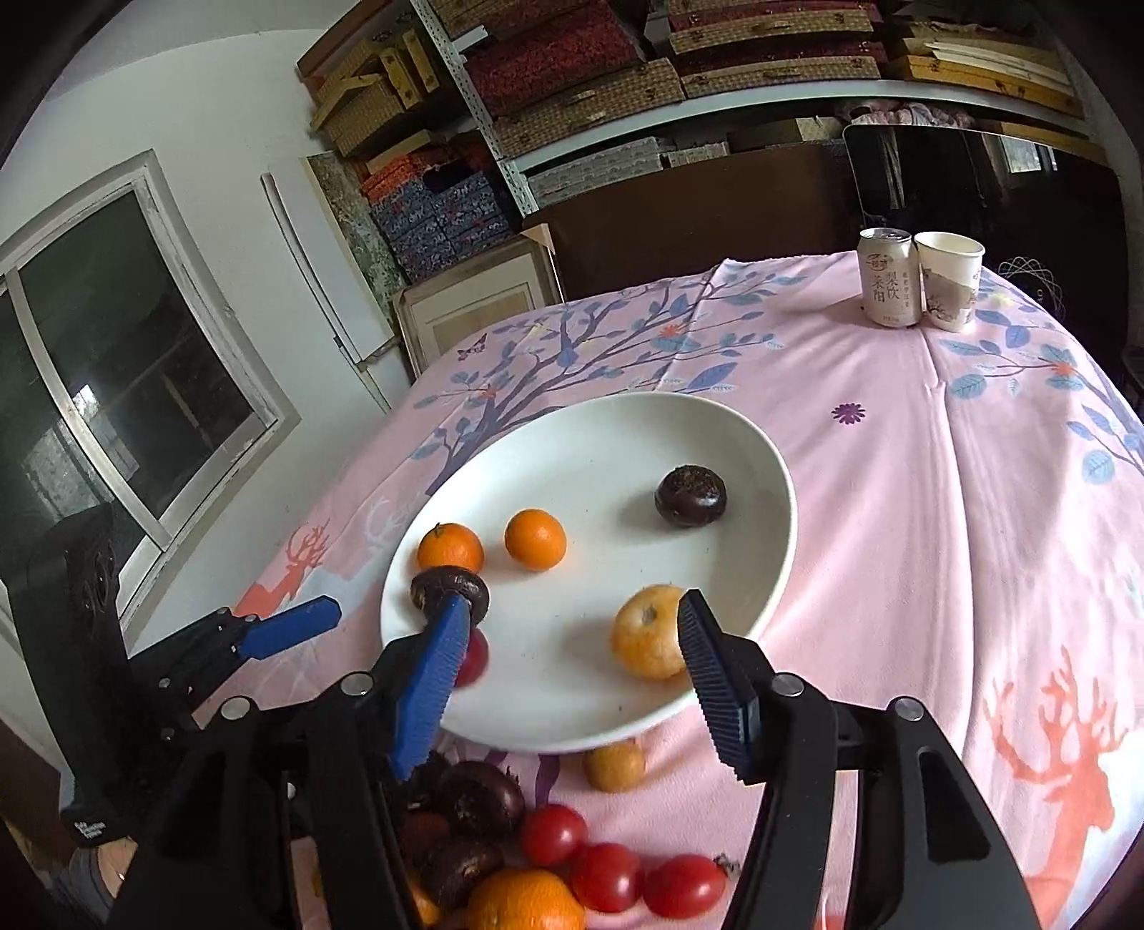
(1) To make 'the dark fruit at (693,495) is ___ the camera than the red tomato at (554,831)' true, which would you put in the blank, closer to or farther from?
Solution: Farther from
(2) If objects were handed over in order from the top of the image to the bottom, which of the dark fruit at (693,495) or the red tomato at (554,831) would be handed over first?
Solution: The dark fruit
